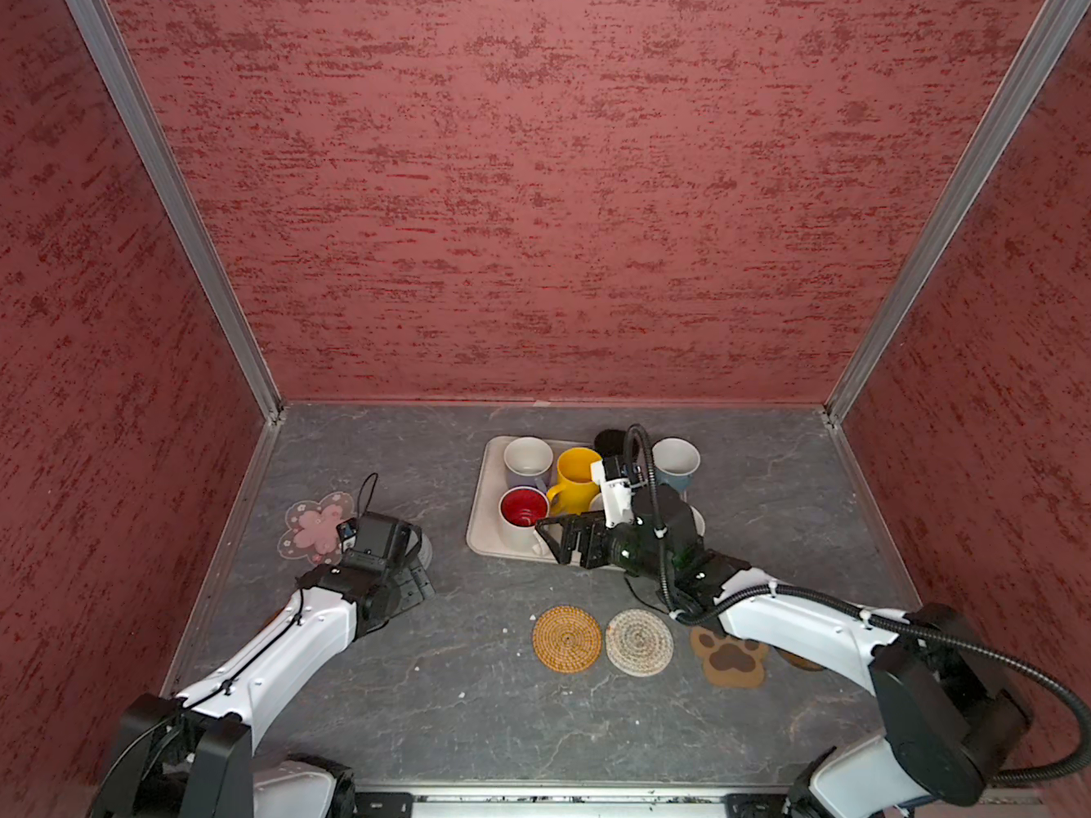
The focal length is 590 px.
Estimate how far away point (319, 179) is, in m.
0.902
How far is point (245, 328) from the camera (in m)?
1.124
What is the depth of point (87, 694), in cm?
76.7
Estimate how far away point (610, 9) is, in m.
0.727
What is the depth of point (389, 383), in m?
1.235
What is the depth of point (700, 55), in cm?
76.6
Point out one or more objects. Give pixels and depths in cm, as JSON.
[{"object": "brown woven rattan coaster", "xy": [567, 639], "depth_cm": 91.8}]
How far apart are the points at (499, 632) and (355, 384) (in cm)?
61.7
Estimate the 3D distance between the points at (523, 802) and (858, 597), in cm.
62.4
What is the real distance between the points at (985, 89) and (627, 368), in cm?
65.9
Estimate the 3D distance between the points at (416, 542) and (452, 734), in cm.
29.5
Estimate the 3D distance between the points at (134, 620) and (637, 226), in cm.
96.7
